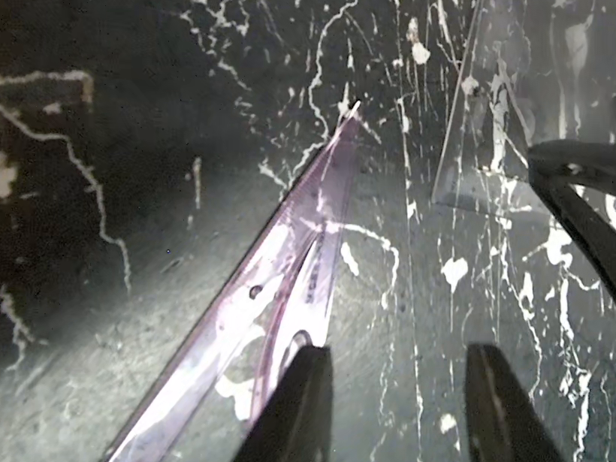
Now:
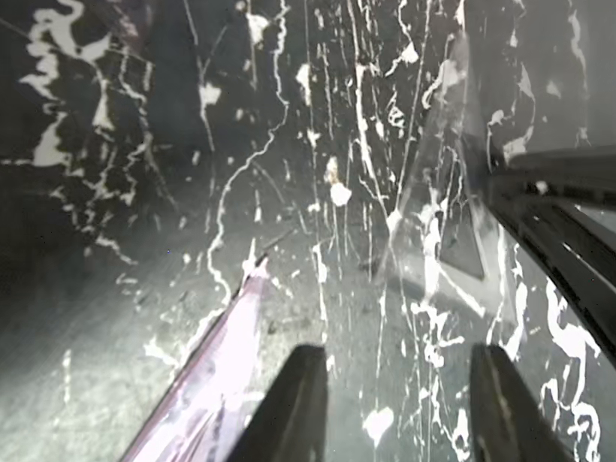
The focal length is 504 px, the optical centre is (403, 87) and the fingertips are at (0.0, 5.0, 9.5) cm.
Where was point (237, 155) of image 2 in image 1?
[332, 4]
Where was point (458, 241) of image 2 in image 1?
[525, 113]
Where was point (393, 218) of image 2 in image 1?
[467, 83]
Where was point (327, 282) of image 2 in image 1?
[409, 133]
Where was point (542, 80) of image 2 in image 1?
out of view
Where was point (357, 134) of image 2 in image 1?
out of view
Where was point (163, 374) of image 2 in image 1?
[274, 192]
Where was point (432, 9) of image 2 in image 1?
out of view
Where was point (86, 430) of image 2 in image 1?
[213, 231]
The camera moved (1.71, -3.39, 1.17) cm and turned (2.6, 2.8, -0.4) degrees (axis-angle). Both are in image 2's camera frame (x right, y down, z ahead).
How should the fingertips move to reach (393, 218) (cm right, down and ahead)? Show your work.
Same point in image 1: (467, 83)
Lens distortion: small, but non-square pixels can throw off triangulation
Estimated depth ~ 16.8 cm
Right of the camera ~ -0.3 cm
Down from the camera ~ 4.1 cm
From the fingertips = (right, down, depth) - fingertips = (-0.3, 4.1, 16.8) - (0.0, 5.0, 9.5) = (-0.3, -0.9, 7.3) cm
If I closed now, would that point be between the fingertips? no
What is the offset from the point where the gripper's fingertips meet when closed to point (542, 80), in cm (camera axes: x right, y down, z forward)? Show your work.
Same point in image 1: out of view, so can't triangulate
Estimated depth ~ 21.2 cm
Right of the camera = (x - centre x) * depth / focal length = (542 - 403) * 21.2 / 504 = 5.8 cm
Down from the camera = (y - centre y) * depth / focal length = (80 - 87) * 21.2 / 504 = -0.3 cm
From the fingertips = (right, down, depth) - fingertips = (5.8, -0.3, 21.2) - (0.0, 5.0, 9.5) = (5.8, -5.3, 11.7) cm
If I closed now, would that point be between the fingertips? no
